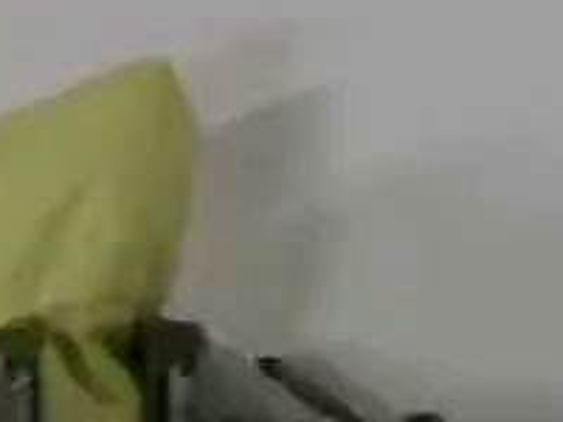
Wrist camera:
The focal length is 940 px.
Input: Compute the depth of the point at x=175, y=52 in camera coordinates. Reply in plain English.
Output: The depth of the point at x=175, y=52 is 30.5 cm.
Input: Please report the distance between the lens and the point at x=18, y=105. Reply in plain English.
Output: The camera is separated from the point at x=18, y=105 by 33.0 cm.
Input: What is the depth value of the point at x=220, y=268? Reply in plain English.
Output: The image puts the point at x=220, y=268 at a depth of 24.0 cm.
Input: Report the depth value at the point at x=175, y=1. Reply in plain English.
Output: Relative to the camera, the point at x=175, y=1 sits at a depth of 32.3 cm.
